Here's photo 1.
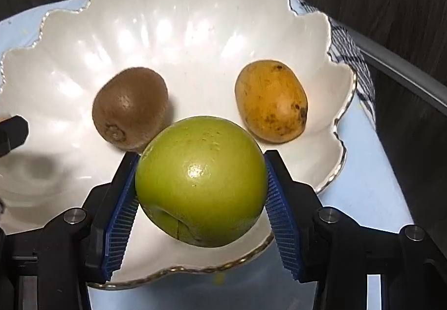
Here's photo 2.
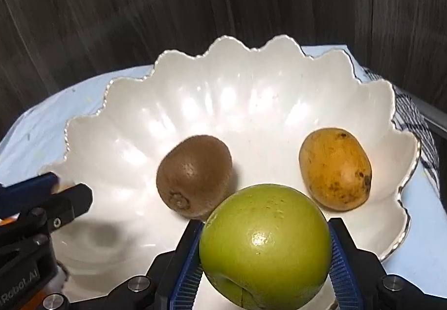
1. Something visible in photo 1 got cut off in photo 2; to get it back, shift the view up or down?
down
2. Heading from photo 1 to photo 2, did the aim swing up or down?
up
